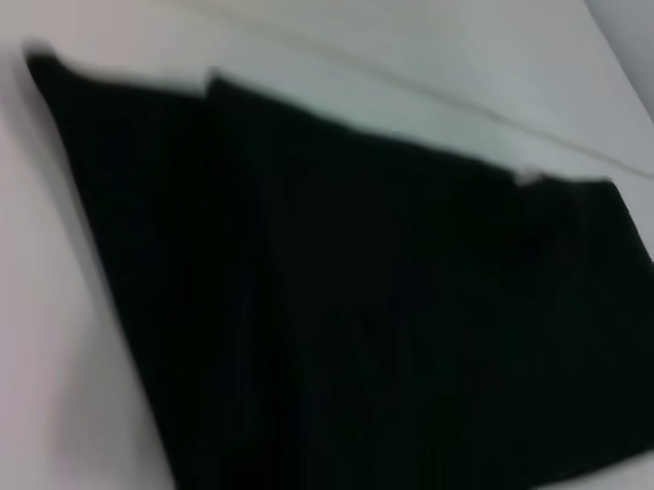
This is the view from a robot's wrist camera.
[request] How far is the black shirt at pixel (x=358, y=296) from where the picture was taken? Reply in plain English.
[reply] Approximately 29.7 cm.
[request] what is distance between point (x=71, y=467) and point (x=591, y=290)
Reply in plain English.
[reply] It's about 37.5 cm.
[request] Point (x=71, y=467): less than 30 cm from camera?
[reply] Yes.
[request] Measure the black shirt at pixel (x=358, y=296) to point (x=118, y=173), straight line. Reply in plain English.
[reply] Around 12.2 cm, point to point.
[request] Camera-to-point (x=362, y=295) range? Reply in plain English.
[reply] Estimated at 29.8 cm.
